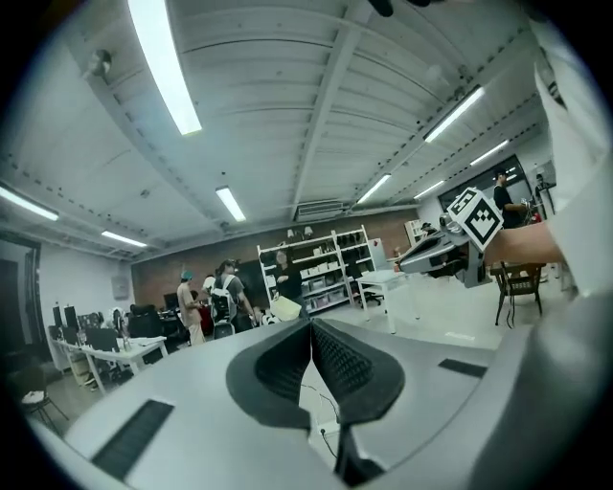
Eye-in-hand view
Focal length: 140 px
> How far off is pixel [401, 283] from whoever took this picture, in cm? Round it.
That's 199 cm.
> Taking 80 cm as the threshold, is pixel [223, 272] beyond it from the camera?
Yes
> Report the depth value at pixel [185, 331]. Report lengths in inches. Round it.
91 in, roughly.
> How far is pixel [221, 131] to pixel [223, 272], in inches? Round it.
Somewhere around 72 in.
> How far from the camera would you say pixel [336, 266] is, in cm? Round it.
I'd say 404 cm.
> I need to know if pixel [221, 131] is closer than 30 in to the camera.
No
